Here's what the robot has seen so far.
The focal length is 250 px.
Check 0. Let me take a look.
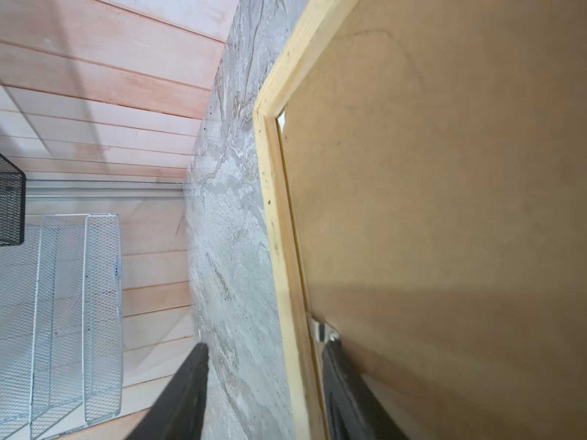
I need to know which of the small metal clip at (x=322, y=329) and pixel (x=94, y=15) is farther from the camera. pixel (x=94, y=15)
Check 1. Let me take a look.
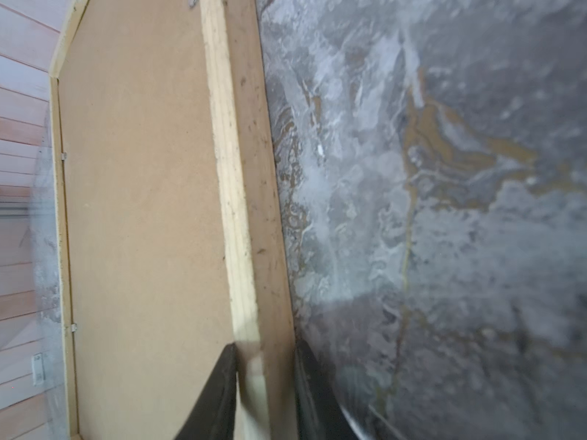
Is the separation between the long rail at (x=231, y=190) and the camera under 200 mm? yep
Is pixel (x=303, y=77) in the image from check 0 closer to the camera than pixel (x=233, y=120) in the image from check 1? nope
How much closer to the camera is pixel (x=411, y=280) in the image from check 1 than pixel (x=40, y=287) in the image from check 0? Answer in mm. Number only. 352
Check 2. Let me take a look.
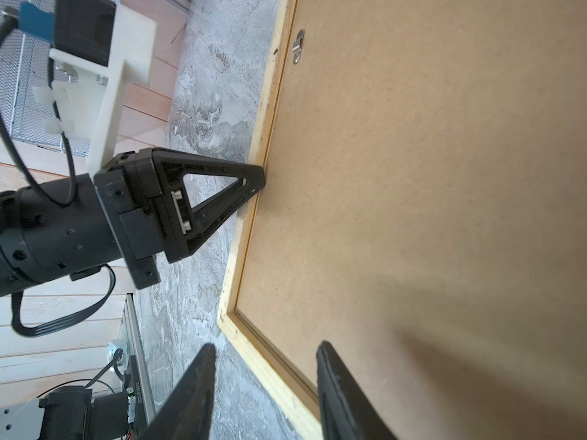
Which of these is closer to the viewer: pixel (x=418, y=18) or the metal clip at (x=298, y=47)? pixel (x=418, y=18)
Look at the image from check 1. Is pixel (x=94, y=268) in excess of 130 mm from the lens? yep
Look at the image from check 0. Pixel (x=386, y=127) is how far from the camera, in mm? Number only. 75
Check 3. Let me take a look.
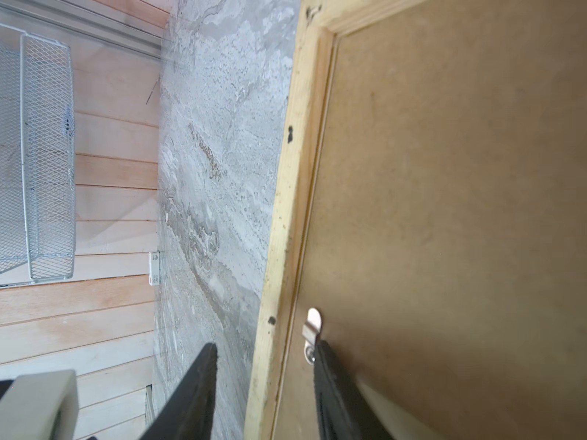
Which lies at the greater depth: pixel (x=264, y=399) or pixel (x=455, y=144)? pixel (x=264, y=399)
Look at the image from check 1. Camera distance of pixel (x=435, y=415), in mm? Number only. 74
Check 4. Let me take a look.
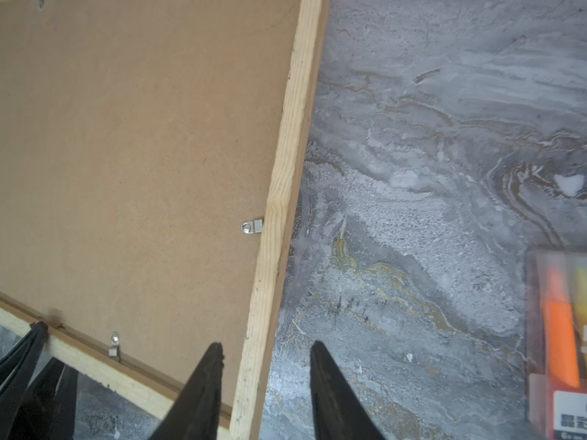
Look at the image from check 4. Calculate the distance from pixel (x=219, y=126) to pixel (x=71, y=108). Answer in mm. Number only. 167
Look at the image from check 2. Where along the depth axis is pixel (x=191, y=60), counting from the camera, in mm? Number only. 452
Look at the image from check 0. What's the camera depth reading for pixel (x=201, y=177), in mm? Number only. 360
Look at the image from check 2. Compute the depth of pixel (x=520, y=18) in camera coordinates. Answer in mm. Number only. 93
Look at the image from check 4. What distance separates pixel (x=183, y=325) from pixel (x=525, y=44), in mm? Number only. 366
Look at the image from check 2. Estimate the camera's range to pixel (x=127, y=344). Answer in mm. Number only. 549
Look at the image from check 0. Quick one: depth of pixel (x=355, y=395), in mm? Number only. 69
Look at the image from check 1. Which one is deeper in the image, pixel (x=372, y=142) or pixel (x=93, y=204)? pixel (x=93, y=204)
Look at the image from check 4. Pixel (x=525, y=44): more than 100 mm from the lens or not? yep
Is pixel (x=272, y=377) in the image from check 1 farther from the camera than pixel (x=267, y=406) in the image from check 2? nope
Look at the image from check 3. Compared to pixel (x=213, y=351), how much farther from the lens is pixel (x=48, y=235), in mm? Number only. 313
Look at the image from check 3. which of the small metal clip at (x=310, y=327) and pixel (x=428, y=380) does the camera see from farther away small metal clip at (x=310, y=327)
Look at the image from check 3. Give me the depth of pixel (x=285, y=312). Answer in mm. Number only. 112
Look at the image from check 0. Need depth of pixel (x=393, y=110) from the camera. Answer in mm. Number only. 73
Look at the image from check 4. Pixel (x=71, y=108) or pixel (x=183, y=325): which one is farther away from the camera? pixel (x=71, y=108)
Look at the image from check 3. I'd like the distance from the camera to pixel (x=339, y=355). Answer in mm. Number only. 94
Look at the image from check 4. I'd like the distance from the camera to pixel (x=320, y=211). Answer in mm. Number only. 244
